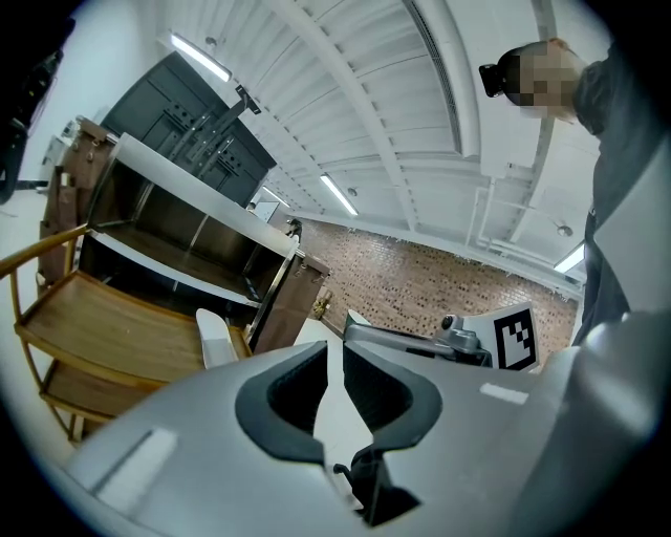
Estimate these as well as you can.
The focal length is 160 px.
point <239, 262> depth (meters) = 0.90
Euclidean distance point <442, 245> to the slipper at <215, 339> (meters) = 3.57
camera range to the slipper at <215, 339> (meters) = 0.37
